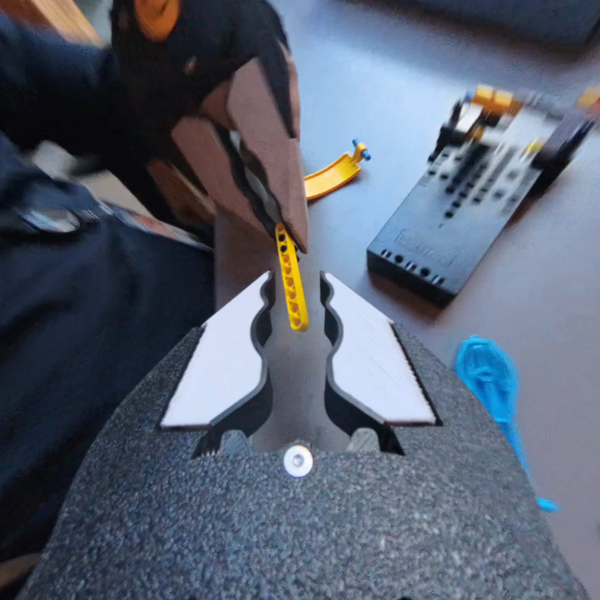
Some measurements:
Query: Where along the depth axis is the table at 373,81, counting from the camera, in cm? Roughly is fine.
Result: Roughly 25cm.
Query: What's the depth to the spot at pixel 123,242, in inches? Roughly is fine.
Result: I'd estimate 9in.
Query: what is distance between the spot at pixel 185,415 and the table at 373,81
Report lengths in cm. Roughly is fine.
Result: Roughly 32cm.
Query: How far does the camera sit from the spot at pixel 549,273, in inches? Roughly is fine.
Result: Close to 6in.
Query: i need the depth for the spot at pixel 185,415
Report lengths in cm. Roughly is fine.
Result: 6cm or so.
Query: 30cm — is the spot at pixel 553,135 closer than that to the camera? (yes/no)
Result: Yes.
